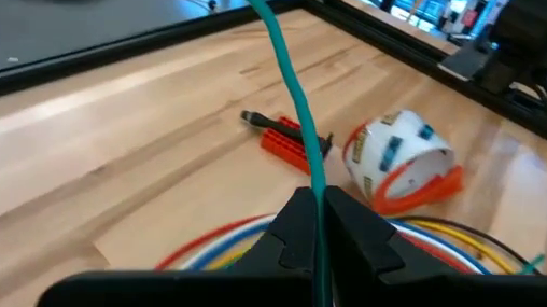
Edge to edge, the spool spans 8.2 cm.
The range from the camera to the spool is 29.4 cm.
